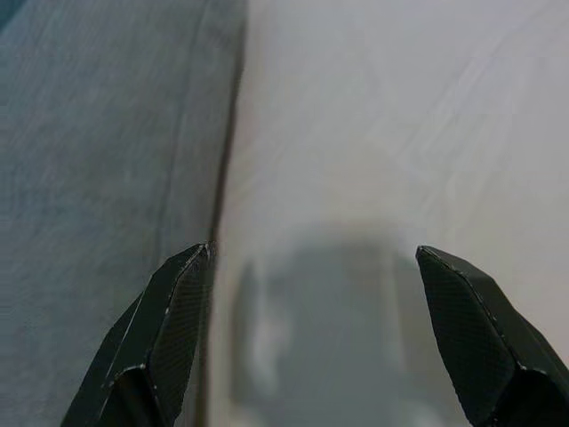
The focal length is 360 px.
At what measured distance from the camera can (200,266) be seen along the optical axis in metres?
0.102

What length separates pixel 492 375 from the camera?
0.072 meters

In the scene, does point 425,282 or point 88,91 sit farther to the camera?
point 88,91

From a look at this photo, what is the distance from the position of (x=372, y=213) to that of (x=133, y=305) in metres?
0.108

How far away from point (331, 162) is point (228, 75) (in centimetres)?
8.2

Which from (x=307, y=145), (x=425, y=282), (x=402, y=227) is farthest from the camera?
(x=307, y=145)

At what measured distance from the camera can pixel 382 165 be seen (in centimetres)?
16.7

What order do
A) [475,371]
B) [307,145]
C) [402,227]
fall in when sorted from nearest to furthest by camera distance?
[475,371] < [402,227] < [307,145]

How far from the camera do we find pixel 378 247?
5.91 inches

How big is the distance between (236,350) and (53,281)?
0.079 meters

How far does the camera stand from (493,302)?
0.261 feet

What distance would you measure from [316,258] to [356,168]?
0.156 feet

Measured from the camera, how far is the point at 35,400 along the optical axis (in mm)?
111

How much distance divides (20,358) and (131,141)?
0.090 m

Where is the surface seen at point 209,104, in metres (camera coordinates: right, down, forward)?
(-0.040, -0.055, 0.191)

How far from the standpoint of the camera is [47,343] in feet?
0.379

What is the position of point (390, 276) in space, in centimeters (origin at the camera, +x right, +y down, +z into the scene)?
(4.3, 2.8, 14.3)

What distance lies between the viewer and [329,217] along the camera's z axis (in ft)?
0.542

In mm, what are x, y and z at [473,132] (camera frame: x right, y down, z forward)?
(84, -33, 159)

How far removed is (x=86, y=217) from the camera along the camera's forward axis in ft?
0.435

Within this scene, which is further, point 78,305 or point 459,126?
point 459,126

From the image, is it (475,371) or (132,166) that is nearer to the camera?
(475,371)

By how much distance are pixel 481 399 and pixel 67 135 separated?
162 millimetres
